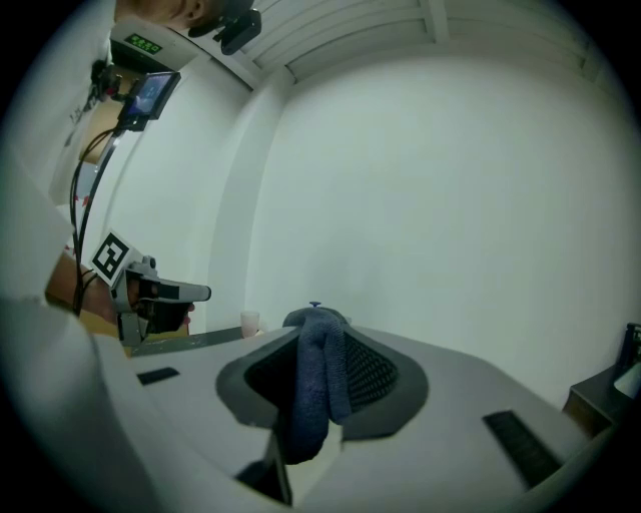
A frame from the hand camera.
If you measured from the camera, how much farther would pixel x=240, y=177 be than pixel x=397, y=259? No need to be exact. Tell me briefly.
About 11 inches.

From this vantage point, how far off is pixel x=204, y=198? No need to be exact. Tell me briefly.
About 29 inches from the camera.

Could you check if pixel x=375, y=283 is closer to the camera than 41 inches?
yes

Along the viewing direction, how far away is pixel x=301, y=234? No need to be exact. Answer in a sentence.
It's about 23 inches away.

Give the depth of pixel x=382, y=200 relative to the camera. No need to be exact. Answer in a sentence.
The depth is 18 inches.

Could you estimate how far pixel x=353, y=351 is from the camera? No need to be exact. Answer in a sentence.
It's about 3 inches away.

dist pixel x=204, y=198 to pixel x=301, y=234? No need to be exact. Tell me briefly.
26 inches or so.

